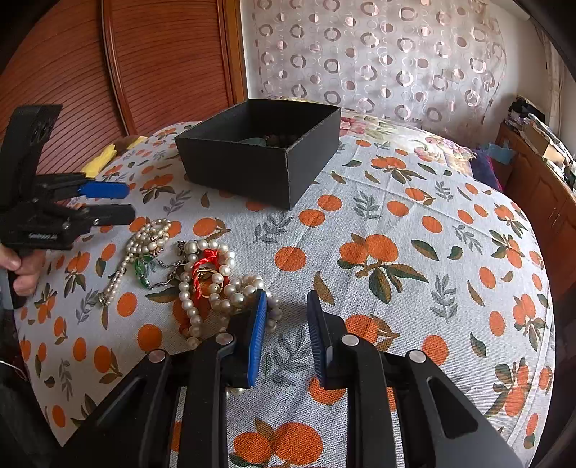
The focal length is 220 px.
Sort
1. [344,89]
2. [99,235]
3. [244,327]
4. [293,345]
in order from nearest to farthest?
1. [244,327]
2. [293,345]
3. [99,235]
4. [344,89]

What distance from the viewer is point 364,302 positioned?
0.127 m

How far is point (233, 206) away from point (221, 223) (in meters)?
0.022

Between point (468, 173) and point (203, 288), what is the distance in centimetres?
113.2

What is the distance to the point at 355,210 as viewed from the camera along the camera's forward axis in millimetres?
180

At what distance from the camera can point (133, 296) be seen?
0.442 ft

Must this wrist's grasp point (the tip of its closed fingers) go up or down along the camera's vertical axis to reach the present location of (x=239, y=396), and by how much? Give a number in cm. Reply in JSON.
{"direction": "down", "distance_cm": 4.5}

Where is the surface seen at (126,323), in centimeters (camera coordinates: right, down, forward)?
(-11.5, 5.8, 12.1)

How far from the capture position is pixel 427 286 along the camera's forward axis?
130mm

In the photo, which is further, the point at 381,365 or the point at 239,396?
the point at 239,396

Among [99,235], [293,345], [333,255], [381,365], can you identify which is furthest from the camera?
[99,235]

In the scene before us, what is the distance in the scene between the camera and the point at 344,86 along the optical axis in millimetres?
1578

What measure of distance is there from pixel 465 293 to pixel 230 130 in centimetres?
29.3

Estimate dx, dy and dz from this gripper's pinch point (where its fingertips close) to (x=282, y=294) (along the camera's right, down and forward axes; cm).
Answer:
(-0.4, -0.5, 0.5)

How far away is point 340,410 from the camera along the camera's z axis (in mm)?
88

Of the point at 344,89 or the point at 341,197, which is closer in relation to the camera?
the point at 341,197

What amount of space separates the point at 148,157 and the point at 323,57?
1.959 meters

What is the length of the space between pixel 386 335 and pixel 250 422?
9.0cm

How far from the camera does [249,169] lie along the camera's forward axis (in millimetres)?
165

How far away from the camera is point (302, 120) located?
23.3cm

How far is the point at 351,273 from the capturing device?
0.141 metres

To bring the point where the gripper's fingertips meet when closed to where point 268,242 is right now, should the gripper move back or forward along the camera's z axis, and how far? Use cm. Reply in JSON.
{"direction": "forward", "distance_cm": 3.3}

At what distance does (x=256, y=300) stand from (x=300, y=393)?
55 mm

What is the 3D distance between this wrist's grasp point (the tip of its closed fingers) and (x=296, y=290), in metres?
0.011

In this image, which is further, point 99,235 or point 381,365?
point 99,235

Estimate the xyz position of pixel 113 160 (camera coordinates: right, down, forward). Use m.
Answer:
(-0.497, -0.238, 0.459)

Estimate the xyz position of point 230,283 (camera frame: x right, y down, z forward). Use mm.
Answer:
(-34, 24, 129)
